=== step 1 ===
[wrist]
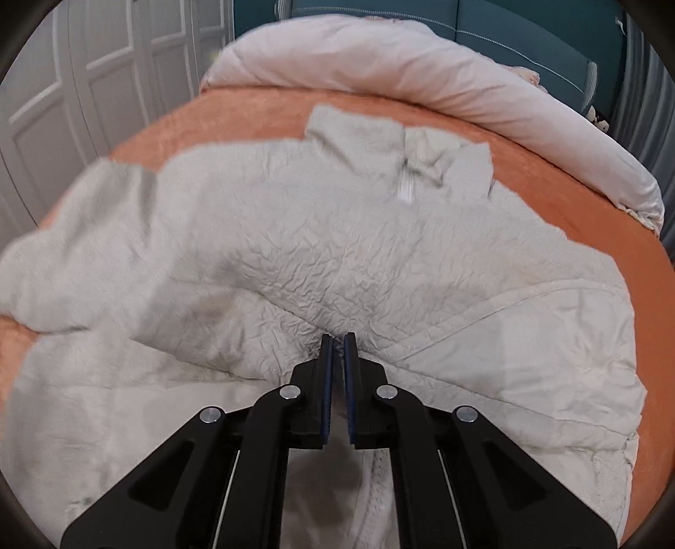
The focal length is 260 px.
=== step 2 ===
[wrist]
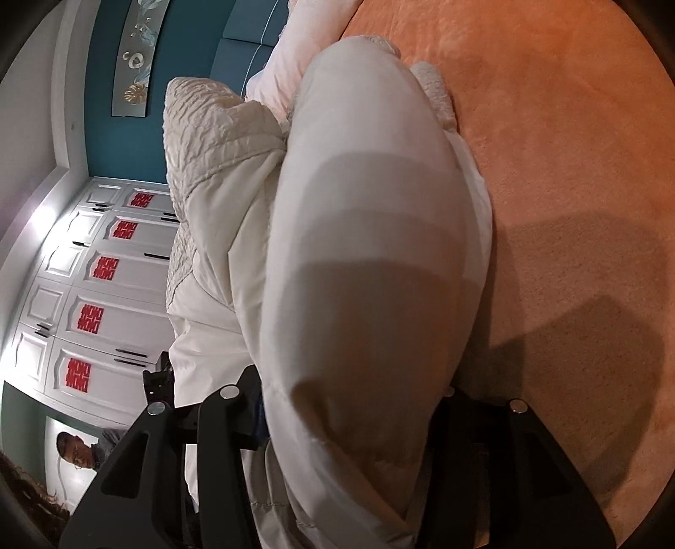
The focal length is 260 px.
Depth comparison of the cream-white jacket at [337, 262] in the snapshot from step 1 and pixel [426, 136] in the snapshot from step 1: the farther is pixel [426, 136] in the snapshot from step 1.
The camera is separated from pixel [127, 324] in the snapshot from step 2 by 1206 mm.
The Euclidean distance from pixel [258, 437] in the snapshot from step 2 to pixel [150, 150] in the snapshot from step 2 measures 2468 mm.
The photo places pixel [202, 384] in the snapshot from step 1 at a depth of 111 mm.
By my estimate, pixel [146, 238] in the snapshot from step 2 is 1578 mm from the camera.
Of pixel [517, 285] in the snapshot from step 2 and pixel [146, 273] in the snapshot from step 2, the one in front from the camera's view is pixel [517, 285] in the snapshot from step 2.
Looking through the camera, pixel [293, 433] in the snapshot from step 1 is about 64 mm away.
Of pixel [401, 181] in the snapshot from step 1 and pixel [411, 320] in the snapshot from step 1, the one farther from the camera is pixel [401, 181] in the snapshot from step 1.
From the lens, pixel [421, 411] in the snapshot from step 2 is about 64 mm away.
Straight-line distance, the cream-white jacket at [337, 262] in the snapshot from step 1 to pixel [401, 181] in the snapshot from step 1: 129 mm.
